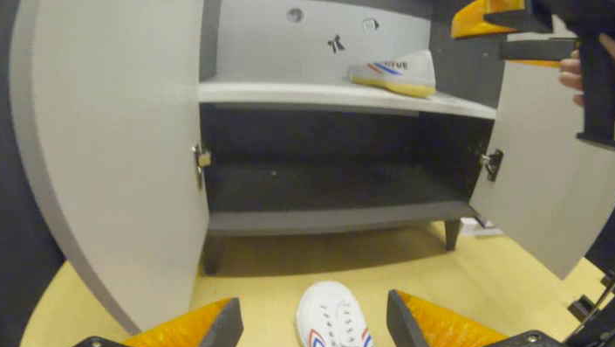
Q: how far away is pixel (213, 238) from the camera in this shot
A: 418 millimeters.
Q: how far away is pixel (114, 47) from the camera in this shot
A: 105 millimeters.
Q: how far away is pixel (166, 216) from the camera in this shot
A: 213 millimeters.
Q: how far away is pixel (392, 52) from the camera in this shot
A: 578 millimeters.
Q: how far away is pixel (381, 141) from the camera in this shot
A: 665 millimeters.
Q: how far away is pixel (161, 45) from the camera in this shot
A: 172 millimeters.
